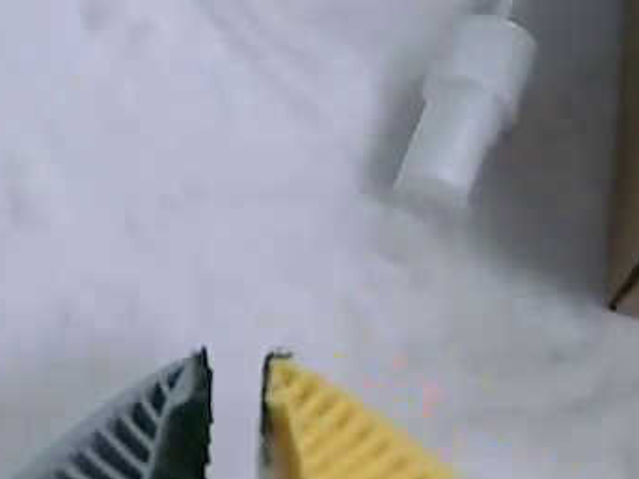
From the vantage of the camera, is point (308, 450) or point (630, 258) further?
point (630, 258)

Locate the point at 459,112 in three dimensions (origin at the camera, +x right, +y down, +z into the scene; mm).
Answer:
(31, -28, 187)

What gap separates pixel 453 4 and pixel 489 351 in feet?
0.308

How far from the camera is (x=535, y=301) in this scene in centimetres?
18.9

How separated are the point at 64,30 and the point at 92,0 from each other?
0.46 inches

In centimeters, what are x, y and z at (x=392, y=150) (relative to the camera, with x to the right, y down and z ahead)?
(1.8, -2.2, 20.4)

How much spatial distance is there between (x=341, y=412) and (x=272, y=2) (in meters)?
0.132

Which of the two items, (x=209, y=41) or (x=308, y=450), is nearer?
(x=308, y=450)

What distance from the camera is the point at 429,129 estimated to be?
0.190 m

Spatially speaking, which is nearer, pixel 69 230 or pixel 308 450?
pixel 308 450

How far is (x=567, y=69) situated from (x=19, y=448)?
157mm

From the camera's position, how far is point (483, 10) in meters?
0.221

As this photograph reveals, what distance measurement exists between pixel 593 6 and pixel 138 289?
138mm

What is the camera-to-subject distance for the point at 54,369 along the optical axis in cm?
18.1

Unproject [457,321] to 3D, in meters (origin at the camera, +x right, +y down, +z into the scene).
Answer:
(0.030, 0.018, 0.187)

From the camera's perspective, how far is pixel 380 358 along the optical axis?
0.602ft

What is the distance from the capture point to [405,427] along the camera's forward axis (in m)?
0.178

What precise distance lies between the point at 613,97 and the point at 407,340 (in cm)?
8.3

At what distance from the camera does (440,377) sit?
182 millimetres

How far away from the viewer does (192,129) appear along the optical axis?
0.206 metres

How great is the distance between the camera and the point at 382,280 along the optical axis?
19.0cm
